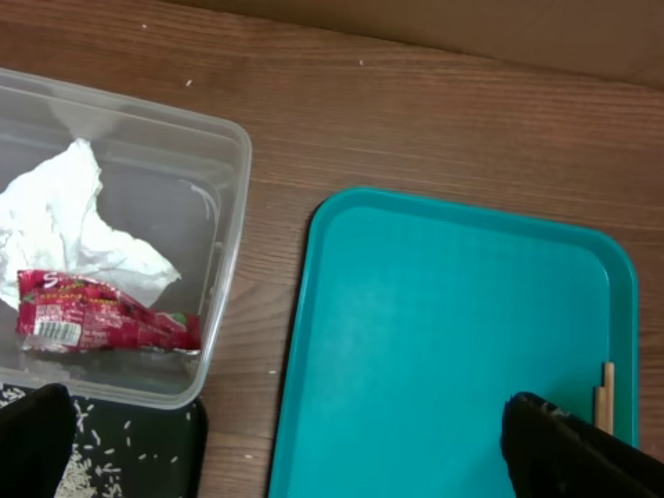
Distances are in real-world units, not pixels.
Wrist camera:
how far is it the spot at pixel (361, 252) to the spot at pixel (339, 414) Roughly 136 mm.
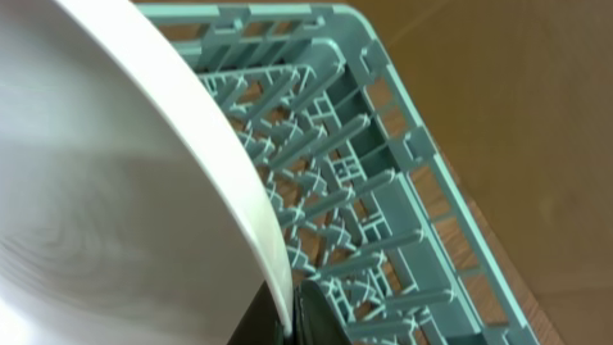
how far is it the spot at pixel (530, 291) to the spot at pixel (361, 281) Roughly 298 mm.
